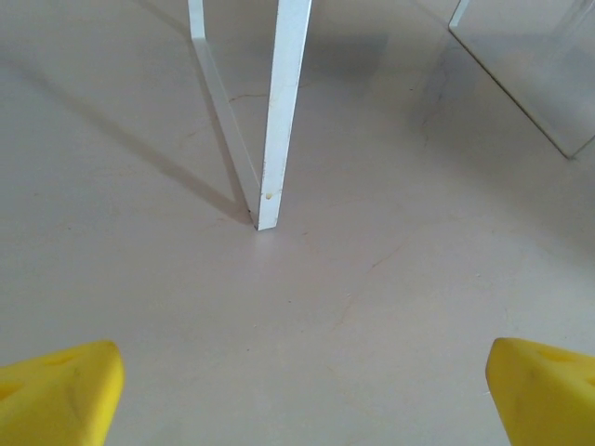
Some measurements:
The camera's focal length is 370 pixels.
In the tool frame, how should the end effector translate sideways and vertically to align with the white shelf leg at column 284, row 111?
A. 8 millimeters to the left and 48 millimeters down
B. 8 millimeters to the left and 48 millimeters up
B
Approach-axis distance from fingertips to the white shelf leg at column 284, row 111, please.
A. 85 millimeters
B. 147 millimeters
A
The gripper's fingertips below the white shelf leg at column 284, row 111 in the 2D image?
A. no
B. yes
B
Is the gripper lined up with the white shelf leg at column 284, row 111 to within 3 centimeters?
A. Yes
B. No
B
